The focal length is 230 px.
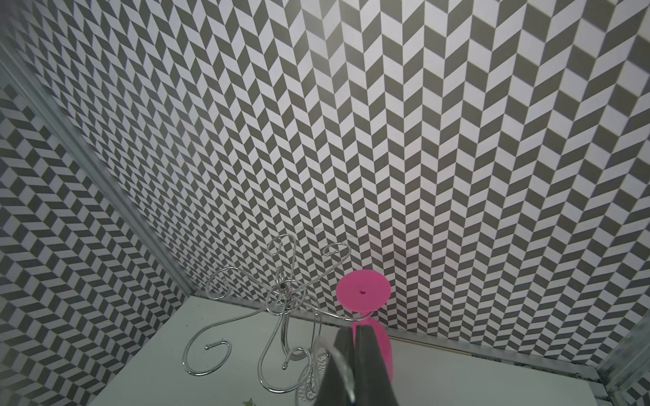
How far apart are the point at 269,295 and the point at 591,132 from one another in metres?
0.689

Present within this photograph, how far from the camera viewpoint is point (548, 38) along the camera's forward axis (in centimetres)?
22.9

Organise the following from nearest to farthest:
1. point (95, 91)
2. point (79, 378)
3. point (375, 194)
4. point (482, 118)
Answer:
point (482, 118), point (375, 194), point (95, 91), point (79, 378)

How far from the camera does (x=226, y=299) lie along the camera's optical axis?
0.755 m

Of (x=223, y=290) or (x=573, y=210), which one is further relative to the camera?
(x=223, y=290)

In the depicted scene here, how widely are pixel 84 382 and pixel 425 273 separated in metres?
0.915

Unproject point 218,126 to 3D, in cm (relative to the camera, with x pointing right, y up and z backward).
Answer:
(-20.5, 13.7, -41.2)

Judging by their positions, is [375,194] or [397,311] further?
[397,311]

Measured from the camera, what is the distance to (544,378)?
45.6cm

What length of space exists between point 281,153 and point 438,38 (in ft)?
0.892

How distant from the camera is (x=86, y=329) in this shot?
0.601m

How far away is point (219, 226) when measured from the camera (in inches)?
23.11

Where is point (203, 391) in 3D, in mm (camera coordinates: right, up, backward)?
(-305, -407, -537)

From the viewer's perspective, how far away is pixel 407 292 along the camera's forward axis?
492 millimetres

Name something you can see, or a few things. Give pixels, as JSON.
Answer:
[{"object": "string light", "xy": [348, 381]}]

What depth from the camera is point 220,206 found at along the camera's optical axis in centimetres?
54.2

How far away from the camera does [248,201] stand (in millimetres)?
500

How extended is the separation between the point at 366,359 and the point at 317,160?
1.116ft
